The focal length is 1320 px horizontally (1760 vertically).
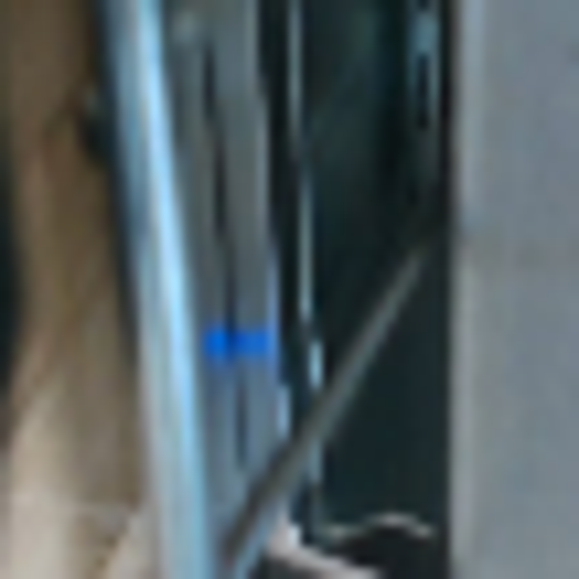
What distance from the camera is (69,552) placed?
227mm

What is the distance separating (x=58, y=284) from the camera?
211mm

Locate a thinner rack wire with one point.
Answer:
(176, 423)

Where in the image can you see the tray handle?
(552, 262)

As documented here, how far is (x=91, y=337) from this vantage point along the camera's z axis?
223 millimetres

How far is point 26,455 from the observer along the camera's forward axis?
0.208 m
